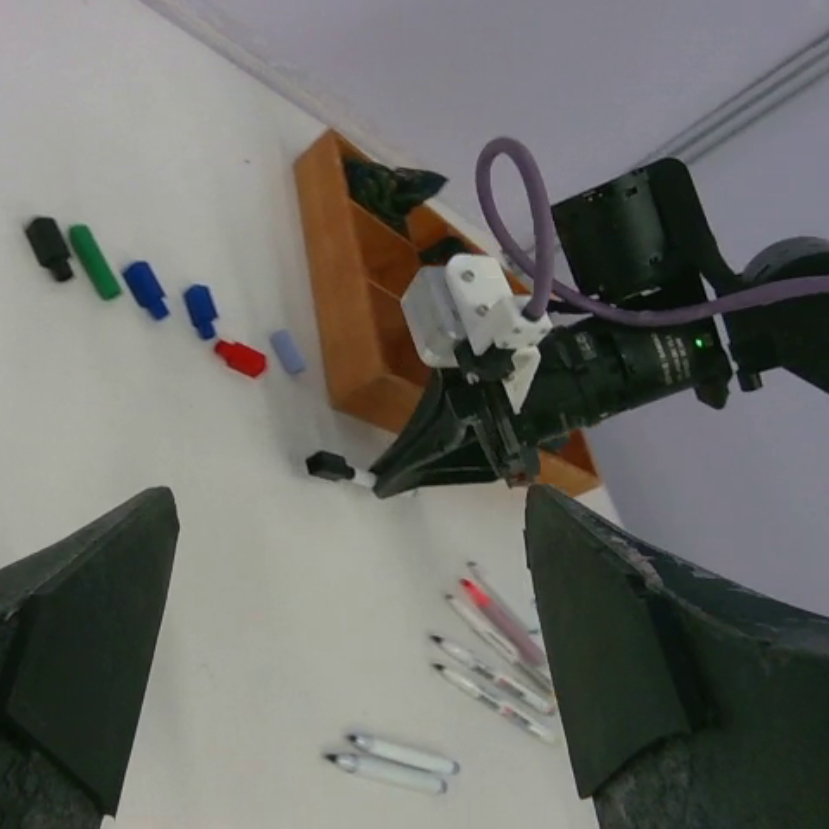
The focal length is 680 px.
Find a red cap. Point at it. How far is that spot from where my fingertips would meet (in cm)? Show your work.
Where the fingertips would meet: pixel (346, 500), depth ≈ 14.9 cm
Red cap: pixel (240, 358), depth ≈ 40.6 cm
Forward = object depth - fingertip depth = 40.6 - 14.9 = 25.7 cm
Right of the fingertips ≈ -6.8 cm
Down from the fingertips ≈ -5.2 cm
Total distance = √(forward² + right² + down²) = √(25.7² + (-6.8)² + (-5.2)²) = 27.1 cm
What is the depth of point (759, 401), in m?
0.795
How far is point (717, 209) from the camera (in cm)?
85.1
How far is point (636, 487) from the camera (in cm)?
87.3
